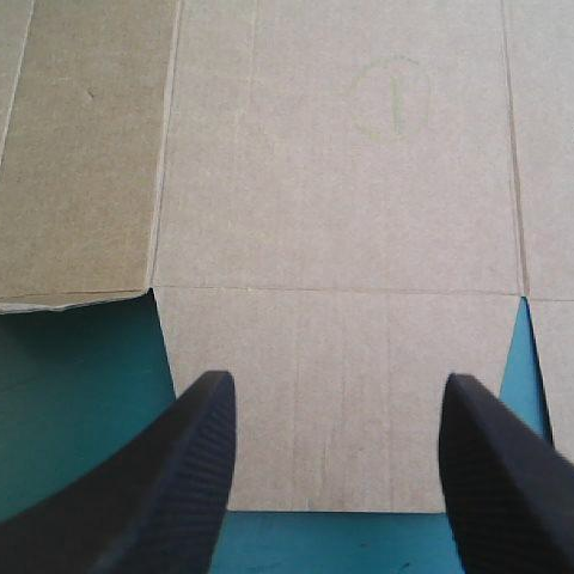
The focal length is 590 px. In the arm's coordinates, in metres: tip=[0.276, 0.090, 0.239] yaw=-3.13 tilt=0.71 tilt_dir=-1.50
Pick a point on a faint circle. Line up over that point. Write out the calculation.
Faint circle: pixel (394, 96)
Spot straight below the gripper: (349, 446)
Offset right in the image ≈ 0.024 m
Offset up in the image ≈ 0.185 m
Image right, in the arm's axes = (cos(yaw), sin(yaw)) = (cos(-3.13), sin(-3.13)) = (-1.000, -0.012)
Image up, in the arm's axes = (-sin(yaw), cos(yaw)) = (0.012, -1.000)
Move = offset right × image right + offset up × image up = 0.024 × (-1.000, -0.012) + 0.185 × (0.012, -1.000) = (-0.022, -0.185) m
Goal = tip + move = (0.276, 0.090) + (-0.022, -0.185) = (0.254, -0.095) m
Distance to move = √((-0.022)² + (-0.185)²) = 0.186 m
Lined up already (within 0.02 m)? 0.186 ≥ 0.02, so no
